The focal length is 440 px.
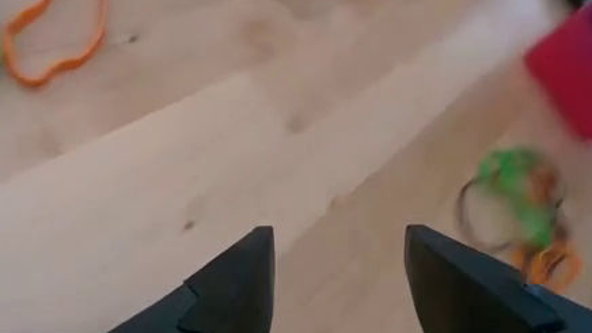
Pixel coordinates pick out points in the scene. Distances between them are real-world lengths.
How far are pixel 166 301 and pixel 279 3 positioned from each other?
0.858ft

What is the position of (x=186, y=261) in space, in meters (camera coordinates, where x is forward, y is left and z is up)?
(0.196, 0.049, -0.042)

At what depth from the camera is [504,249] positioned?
31.2 cm

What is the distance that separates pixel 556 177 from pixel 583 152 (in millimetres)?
83

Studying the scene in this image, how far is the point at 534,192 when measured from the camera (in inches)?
14.00

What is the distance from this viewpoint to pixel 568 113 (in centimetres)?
43.9

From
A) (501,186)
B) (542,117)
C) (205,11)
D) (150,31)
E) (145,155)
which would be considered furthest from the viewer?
(542,117)

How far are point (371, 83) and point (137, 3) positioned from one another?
15.9 centimetres

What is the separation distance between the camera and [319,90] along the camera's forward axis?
0.28 m

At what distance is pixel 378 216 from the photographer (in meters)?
0.26

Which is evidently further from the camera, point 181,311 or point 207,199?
point 207,199

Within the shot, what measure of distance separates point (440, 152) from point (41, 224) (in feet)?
0.84

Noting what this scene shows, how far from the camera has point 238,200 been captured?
22.1 cm

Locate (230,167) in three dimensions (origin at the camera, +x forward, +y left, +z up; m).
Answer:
(0.226, 0.034, -0.001)

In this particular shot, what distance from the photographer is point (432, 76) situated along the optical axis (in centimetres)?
35.3

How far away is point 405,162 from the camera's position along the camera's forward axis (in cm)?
29.5

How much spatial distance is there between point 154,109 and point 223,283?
0.16 meters

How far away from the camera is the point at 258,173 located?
9.19 inches

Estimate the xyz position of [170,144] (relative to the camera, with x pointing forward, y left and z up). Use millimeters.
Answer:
(214, 61, 11)

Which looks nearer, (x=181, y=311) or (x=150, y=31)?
(x=181, y=311)

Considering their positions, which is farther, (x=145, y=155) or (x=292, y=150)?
(x=292, y=150)

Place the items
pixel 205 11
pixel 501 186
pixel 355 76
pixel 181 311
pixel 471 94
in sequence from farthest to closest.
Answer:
pixel 471 94, pixel 501 186, pixel 355 76, pixel 205 11, pixel 181 311

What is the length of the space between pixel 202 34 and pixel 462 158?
20.6cm
